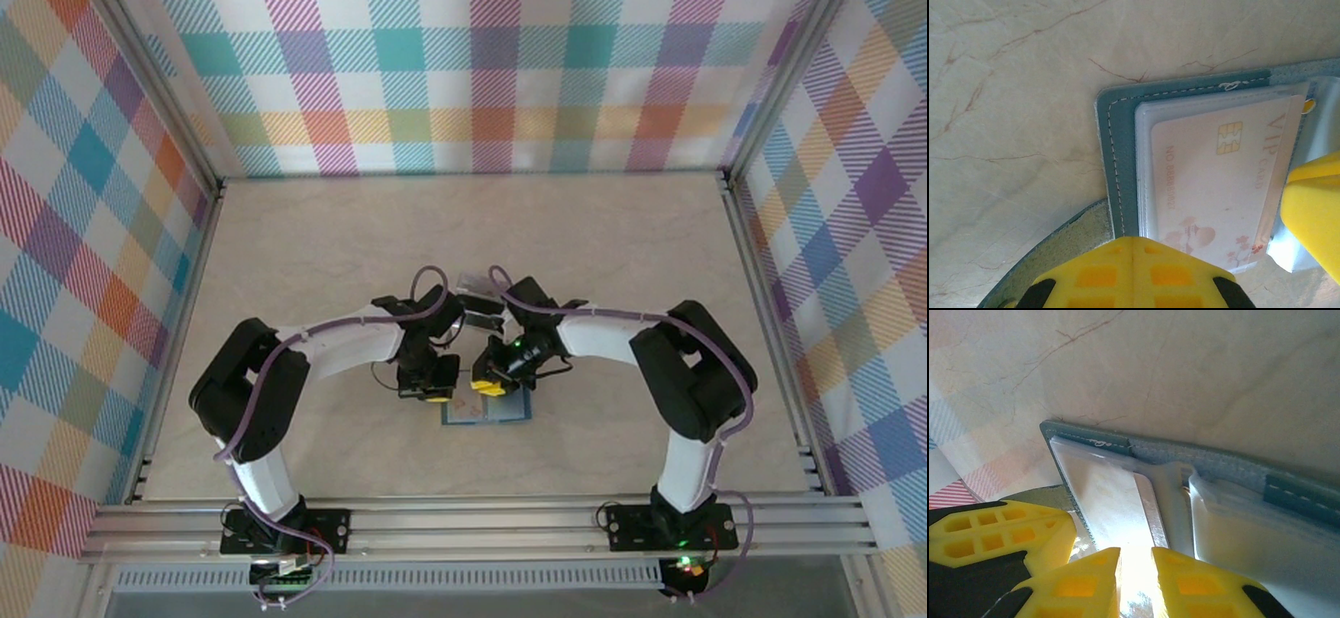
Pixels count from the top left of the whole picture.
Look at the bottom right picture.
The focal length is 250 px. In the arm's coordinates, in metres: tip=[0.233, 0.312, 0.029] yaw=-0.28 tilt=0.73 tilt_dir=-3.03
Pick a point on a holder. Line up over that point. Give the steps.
Holder: pixel (1096, 442)
Spot straight below the gripper: (1150, 542)
Offset right in the image ≈ -0.029 m
Offset up in the image ≈ 0.033 m
Image right, in the arm's axes = (cos(yaw), sin(yaw)) = (cos(-0.28), sin(-0.28)) = (0.961, -0.276)
Image up, in the arm's axes = (-sin(yaw), cos(yaw)) = (0.276, 0.961)
Move = offset right · image right + offset up · image up = -0.029 · (0.961, -0.276) + 0.033 · (0.276, 0.961) = (-0.019, 0.040) m
Target = tip + move = (0.233, 0.312) + (-0.019, 0.040) = (0.214, 0.352) m
Distance to move = √((-0.019)² + 0.040²) = 0.044 m
Lined up before the move (within 0.02 m)? 0.044 ≥ 0.02, so no
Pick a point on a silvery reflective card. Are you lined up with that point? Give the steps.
Silvery reflective card: pixel (1102, 496)
Spot straight below the gripper: (1150, 542)
Offset right in the image ≈ -0.025 m
Offset up in the image ≈ 0.010 m
Image right, in the arm's axes = (cos(yaw), sin(yaw)) = (cos(-0.28), sin(-0.28)) = (0.961, -0.276)
Image up, in the arm's axes = (-sin(yaw), cos(yaw)) = (0.276, 0.961)
Move = offset right · image right + offset up · image up = -0.025 · (0.961, -0.276) + 0.010 · (0.276, 0.961) = (-0.021, 0.017) m
Target = tip + move = (0.233, 0.312) + (-0.021, 0.017) = (0.212, 0.329) m
Distance to move = √((-0.021)² + 0.017²) = 0.027 m
Lined up (within 0.02 m)? 0.027 ≥ 0.02, so no
